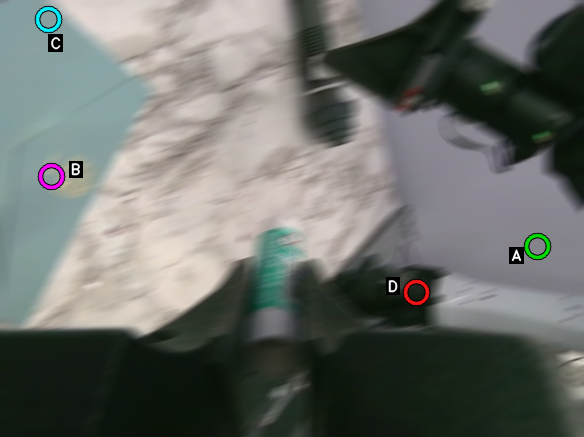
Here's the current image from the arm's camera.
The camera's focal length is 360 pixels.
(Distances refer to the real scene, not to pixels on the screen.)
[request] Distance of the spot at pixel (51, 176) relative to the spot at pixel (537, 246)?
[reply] Around 798 millimeters.
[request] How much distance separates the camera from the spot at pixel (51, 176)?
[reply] Maybe 261 millimeters.
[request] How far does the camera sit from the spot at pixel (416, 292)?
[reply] Roughly 514 millimeters from the viewpoint.
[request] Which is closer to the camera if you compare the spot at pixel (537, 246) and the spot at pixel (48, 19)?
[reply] Should be the spot at pixel (48, 19).
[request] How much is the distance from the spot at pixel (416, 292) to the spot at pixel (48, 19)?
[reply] roughly 505 millimeters
